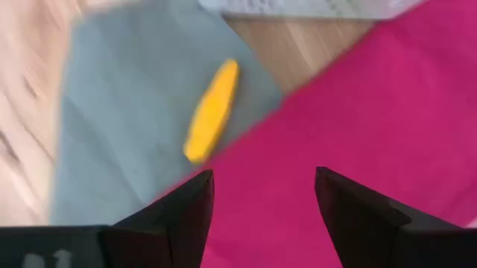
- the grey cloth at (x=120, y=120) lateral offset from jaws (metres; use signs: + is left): 0.09
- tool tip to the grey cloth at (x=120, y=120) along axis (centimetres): 6
